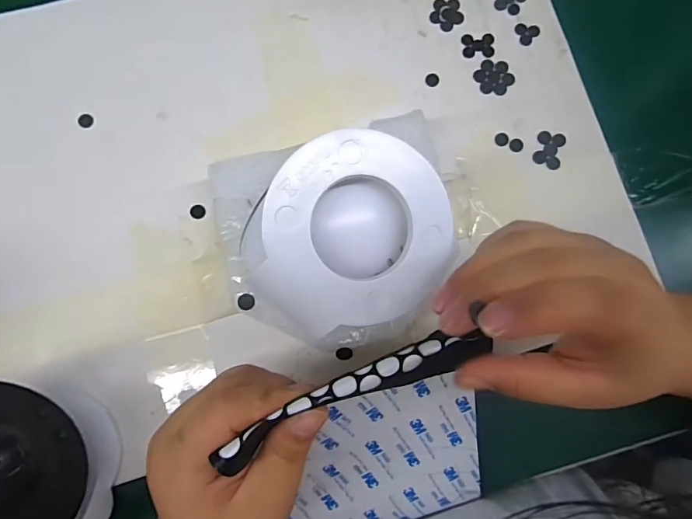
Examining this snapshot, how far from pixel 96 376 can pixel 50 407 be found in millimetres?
39

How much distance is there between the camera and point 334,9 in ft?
1.153

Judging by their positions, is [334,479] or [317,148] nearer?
[317,148]

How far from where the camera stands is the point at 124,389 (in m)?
0.313

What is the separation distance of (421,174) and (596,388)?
0.116 meters

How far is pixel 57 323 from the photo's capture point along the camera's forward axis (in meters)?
0.321

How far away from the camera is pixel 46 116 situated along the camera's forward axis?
344mm

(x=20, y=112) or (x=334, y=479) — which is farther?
(x=20, y=112)

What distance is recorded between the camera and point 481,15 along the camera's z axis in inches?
13.60

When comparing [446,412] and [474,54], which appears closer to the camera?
[446,412]

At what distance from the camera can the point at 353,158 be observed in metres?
0.198

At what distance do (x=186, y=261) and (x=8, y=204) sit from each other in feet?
0.432

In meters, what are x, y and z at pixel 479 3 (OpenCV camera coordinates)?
(0.106, -0.201, 0.346)

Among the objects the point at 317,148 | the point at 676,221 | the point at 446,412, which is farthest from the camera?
the point at 676,221

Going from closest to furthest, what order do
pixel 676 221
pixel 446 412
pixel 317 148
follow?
pixel 317 148
pixel 446 412
pixel 676 221

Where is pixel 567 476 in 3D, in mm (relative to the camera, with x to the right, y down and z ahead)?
(147, 143, 286)

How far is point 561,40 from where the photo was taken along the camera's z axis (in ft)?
1.103

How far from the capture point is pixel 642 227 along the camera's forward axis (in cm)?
31.5

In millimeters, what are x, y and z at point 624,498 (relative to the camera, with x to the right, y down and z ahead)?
(164, 140, 252)

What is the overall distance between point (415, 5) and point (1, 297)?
0.366 meters

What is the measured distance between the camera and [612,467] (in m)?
0.349

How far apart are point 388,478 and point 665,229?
26.3 centimetres
